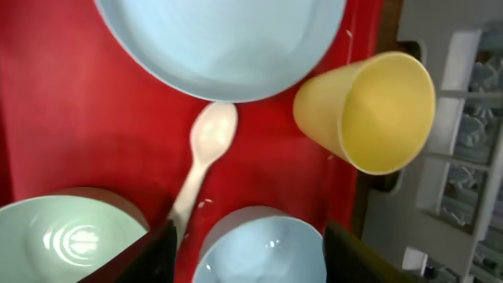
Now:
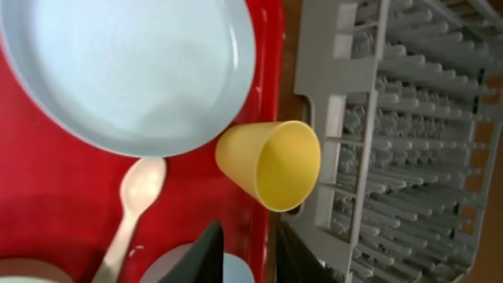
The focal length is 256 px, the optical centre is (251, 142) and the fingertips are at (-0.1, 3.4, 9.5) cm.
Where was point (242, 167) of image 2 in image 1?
[323, 118]
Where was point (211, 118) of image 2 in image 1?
[289, 64]
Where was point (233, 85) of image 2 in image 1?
[318, 23]
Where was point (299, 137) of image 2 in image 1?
[402, 74]
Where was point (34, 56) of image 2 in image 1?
out of view
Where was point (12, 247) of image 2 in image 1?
[99, 178]
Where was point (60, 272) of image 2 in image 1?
[135, 208]
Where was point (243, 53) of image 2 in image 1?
out of view
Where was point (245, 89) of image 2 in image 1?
[333, 28]
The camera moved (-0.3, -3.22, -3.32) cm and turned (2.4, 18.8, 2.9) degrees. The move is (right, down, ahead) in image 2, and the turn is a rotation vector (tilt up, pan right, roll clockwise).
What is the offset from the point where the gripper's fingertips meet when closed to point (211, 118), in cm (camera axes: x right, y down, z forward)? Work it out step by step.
Same point in image 1: (289, 64)
Lens distortion: small
Without the rotation = (289, 64) rotated by (-2.4, -18.8, -2.9) degrees = (201, 75)
Disparity in y = 75 - 118 = -43 px
Pixels from centre = 75 - 142 = -67 px
Depth = (focal length * move down - pixels from centre * move ahead) / disparity = (256 * (-3.22) - (-67) * (-3.32)) / (-43) = (-824.32 - 222.44) / (-43) = -1046.76 / (-43) = 24.3 cm
Right of the camera = (x - centre x) * depth / focal length = (211 - 251) * 24.3 / 256 = -3.8 cm
Down from the camera = (y - centre y) * depth / focal length = (118 - 142) * 24.3 / 256 = -2.3 cm
From the fingertips = (right, down, depth) - fingertips = (-3.8, -2.3, 24.3) - (-0.1, 3.4, 9.5) = (-3.7, -5.7, 14.8) cm
Is that point where the fingertips would close? no
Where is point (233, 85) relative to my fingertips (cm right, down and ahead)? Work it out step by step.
Same point in image 1: (318, 23)
Lens distortion: small
Without the rotation = (318, 23) rotated by (-2.4, -18.8, -2.9) degrees = (227, 38)
Disparity in y = 38 - 85 = -47 px
Pixels from centre = 38 - 142 = -104 px
Depth = (focal length * move down - pixels from centre * move ahead) / disparity = (256 * (-3.22) - (-104) * (-3.32)) / (-47) = (-824.32 - 345.28) / (-47) = -1169.6 / (-47) = 24.9 cm
Right of the camera = (x - centre x) * depth / focal length = (233 - 251) * 24.9 / 256 = -1.8 cm
Down from the camera = (y - centre y) * depth / focal length = (85 - 142) * 24.9 / 256 = -5.5 cm
From the fingertips = (right, down, depth) - fingertips = (-1.8, -5.5, 24.9) - (-0.1, 3.4, 9.5) = (-1.7, -8.9, 15.4) cm
Is that point where the fingertips would close? no
